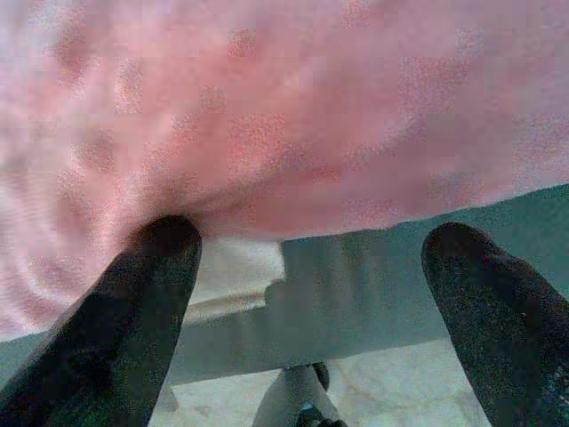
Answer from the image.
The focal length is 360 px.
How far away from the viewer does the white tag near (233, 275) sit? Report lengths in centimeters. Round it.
approx. 11 centimeters
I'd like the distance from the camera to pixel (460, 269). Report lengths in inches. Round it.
approx. 3 inches
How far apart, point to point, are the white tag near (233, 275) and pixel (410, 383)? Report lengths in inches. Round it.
approx. 26 inches
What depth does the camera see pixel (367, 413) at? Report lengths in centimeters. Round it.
approx. 67 centimeters
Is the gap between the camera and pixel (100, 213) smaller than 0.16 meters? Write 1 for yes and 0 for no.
1
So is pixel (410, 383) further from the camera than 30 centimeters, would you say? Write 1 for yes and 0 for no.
1
